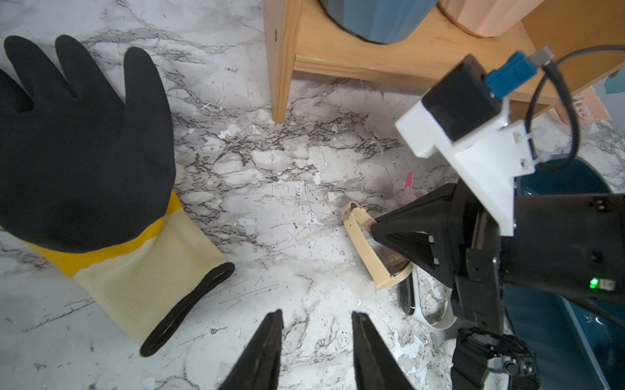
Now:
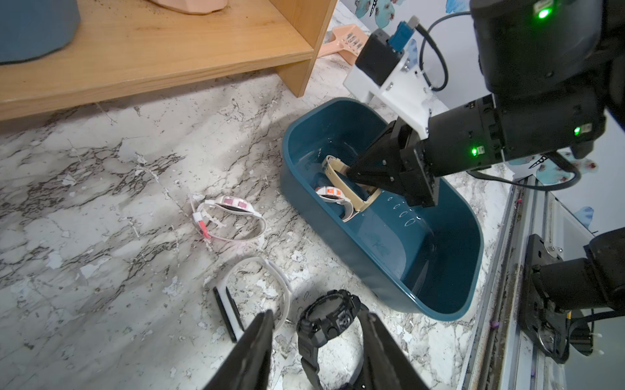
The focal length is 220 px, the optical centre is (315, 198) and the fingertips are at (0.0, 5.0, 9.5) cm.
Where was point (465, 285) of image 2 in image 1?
out of view
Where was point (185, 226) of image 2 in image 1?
[391, 200]
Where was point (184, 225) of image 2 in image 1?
[390, 198]
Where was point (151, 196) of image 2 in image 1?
[376, 164]
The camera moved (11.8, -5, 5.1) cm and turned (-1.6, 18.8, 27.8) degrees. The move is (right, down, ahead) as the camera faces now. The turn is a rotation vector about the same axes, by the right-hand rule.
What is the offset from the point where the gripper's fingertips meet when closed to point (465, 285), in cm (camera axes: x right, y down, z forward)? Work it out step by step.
Match in image 1: out of view, so can't triangulate
Estimated depth ~ 22.7 cm
Right of the camera ~ 15.5 cm
Down from the camera ~ 8.4 cm
Offset = (right, down, depth) - fingertips = (15.5, 8.4, 22.7) - (0.0, 5.0, 9.5) = (15.5, 3.4, 13.2) cm
Between the fingers? no
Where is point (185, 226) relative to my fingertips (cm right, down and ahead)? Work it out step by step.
Match in image 1: (391, 200)
Lens distortion: small
With the camera's turn undone = (391, 200) rotated by (1.6, -18.8, -27.8) degrees = (310, 177)
Parallax in x = 310 - 185 = 125 px
Pixels from centre = 310 - 315 = -5 px
Depth = (focal length * move right - pixels from centre * move ahead) / parallax = (220 * 11.8 - (-5) * 5.1) / 125 = (2596 - (-25.5)) / 125 = 2621.5 / 125 = 21.0 cm
Right of the camera ~ -12.5 cm
Down from the camera ~ 2.5 cm
Offset = (right, down, depth) - fingertips = (-12.5, 2.5, 21.0) - (0.0, 5.0, 9.5) = (-12.5, -2.5, 11.5) cm
Between the fingers? no
